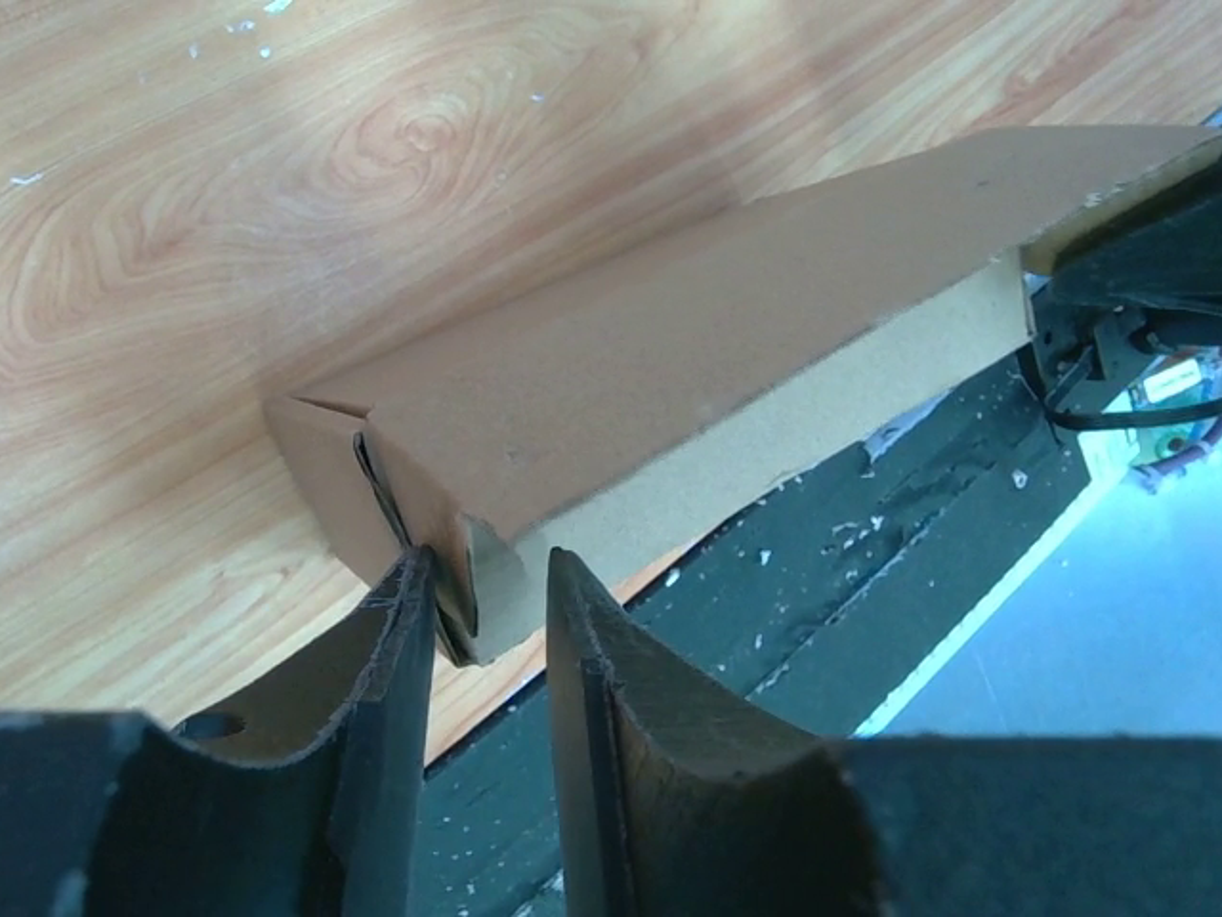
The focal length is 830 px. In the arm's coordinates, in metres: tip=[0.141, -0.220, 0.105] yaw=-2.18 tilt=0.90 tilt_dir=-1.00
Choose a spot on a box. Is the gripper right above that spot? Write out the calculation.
Box: at (598, 415)
Where the gripper would land: (341, 500)
Gap right in the picture ≈ 0.016 m
Gap up in the picture ≈ 0.027 m
Picture right, in the arm's axes = (cos(yaw), sin(yaw)) = (cos(-2.18), sin(-2.18)) = (-0.572, -0.820)
Picture up, in the arm's axes = (-sin(yaw), cos(yaw)) = (0.820, -0.572)
Move = gap right * picture right + gap up * picture up = 0.016 * (-0.572, -0.820) + 0.027 * (0.820, -0.572) = (0.013, -0.029) m
Target = tip + move = (0.141, -0.220) + (0.013, -0.029) = (0.154, -0.249) m
Length of the move = sqrt(0.013^2 + (-0.029)^2) = 0.032 m
Lined up (within 0.02 m)? 0.032 >= 0.02, so no
